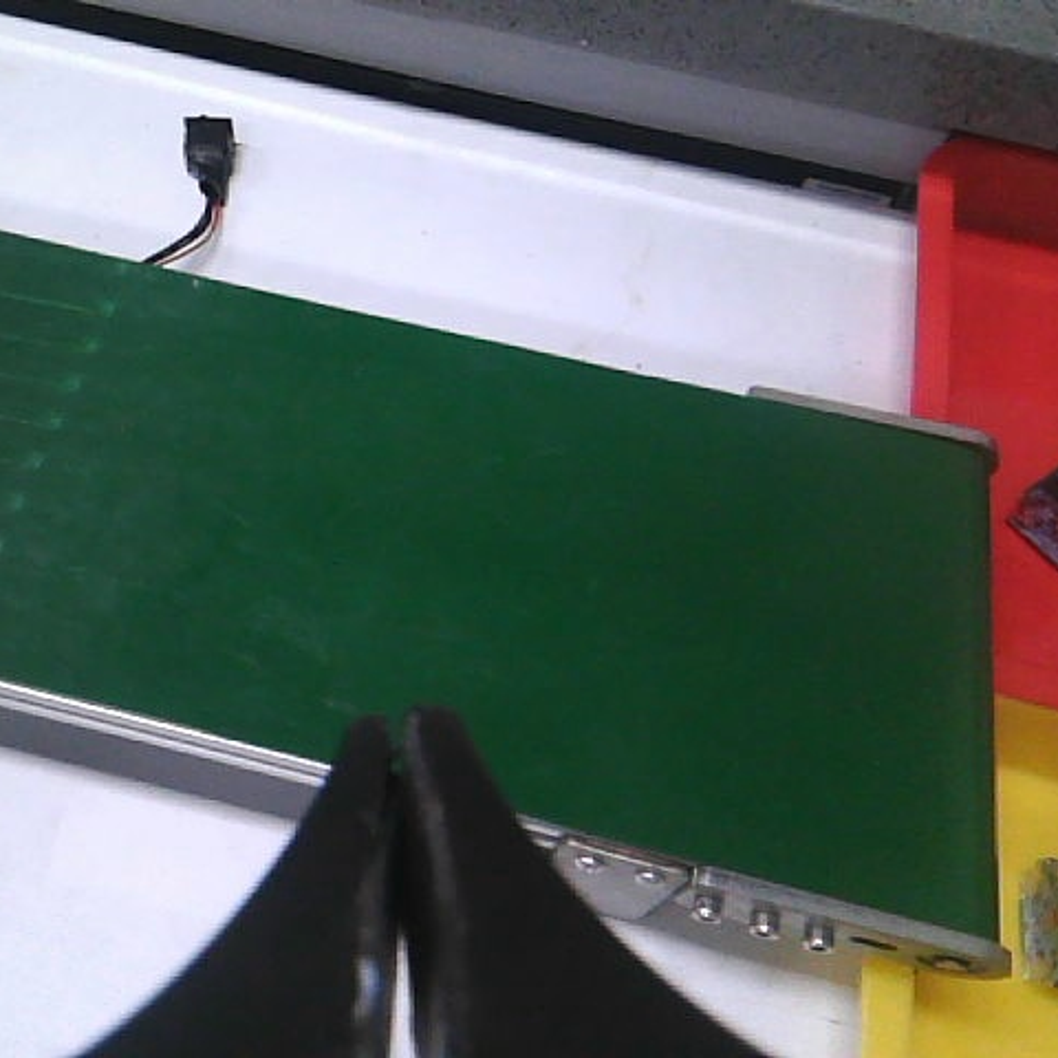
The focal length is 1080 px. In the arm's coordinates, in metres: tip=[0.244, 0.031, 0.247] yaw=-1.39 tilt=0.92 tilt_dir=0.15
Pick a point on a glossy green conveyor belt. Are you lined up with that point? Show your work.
Glossy green conveyor belt: pixel (263, 519)
Going straight down, the gripper lands at: (405, 1016)
Offset right in the image ≈ -0.040 m
Offset up in the image ≈ 0.131 m
Image right, in the arm's axes = (cos(yaw), sin(yaw)) = (cos(-1.39), sin(-1.39)) = (0.180, -0.984)
Image up, in the arm's axes = (-sin(yaw), cos(yaw)) = (0.984, 0.180)
Move = offset right × image right + offset up × image up = -0.040 × (0.180, -0.984) + 0.131 × (0.984, 0.180) = (0.122, 0.063) m
Target = tip + move = (0.244, 0.031) + (0.122, 0.063) = (0.366, 0.094) m
Distance to move = √(0.122² + 0.063²) = 0.137 m
Lined up (within 0.02 m)? 0.137 ≥ 0.02, so no
